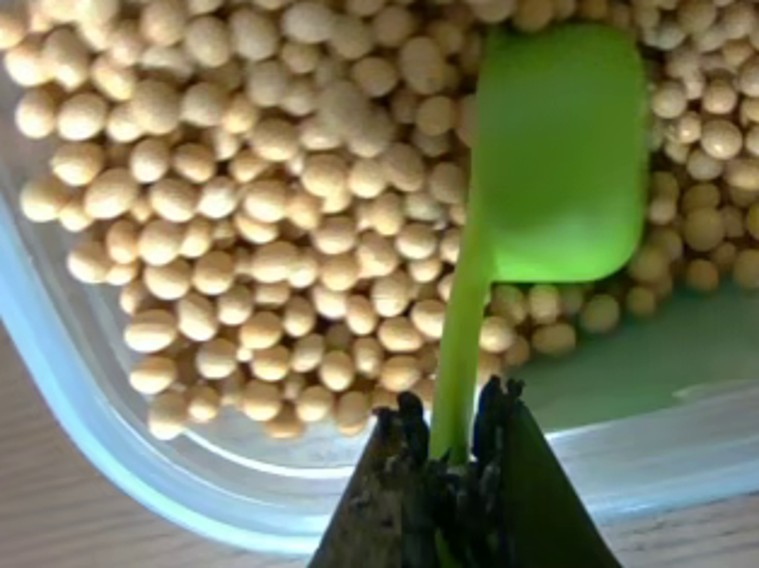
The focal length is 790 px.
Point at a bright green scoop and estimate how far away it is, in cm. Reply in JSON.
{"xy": [561, 155], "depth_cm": 11.0}
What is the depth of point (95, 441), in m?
0.12
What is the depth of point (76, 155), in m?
0.11
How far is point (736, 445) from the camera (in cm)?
11.4
